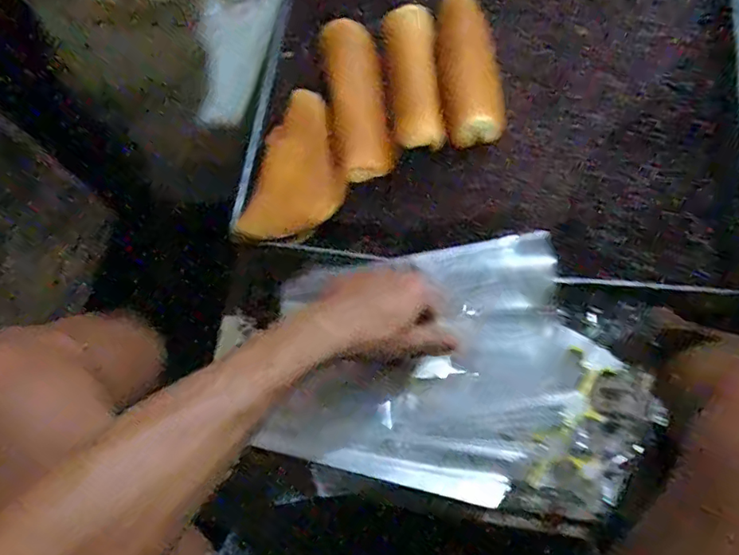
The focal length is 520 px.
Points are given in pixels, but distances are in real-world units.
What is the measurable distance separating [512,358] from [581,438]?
3.15 inches

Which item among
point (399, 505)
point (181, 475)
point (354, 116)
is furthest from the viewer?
point (354, 116)

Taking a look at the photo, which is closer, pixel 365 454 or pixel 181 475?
pixel 181 475

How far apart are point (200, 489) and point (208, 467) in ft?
0.041

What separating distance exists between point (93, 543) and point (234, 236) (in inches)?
10.74

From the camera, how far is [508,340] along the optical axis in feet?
1.449

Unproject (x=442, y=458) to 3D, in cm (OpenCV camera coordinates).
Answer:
(5.9, 14.7, 42.8)

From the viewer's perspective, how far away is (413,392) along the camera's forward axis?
431mm

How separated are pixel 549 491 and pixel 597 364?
109 millimetres

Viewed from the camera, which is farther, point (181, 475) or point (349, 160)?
point (349, 160)

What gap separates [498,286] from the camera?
44.2 cm

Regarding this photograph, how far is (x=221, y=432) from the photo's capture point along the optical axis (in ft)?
0.985

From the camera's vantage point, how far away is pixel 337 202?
0.472 m

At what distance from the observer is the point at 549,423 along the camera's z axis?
1.400ft

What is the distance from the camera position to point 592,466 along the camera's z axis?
0.411 m

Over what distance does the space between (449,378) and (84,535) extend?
279 mm

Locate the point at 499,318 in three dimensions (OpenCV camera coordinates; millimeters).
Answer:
(109, 34, 442)

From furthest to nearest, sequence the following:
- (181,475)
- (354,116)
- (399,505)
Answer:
(354,116) > (399,505) > (181,475)

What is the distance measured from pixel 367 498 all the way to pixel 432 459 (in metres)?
0.061

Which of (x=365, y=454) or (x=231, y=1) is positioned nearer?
(x=365, y=454)

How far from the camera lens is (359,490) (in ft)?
1.350

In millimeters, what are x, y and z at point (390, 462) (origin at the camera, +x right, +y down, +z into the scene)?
(17, 148, 420)

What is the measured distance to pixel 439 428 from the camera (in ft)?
1.415
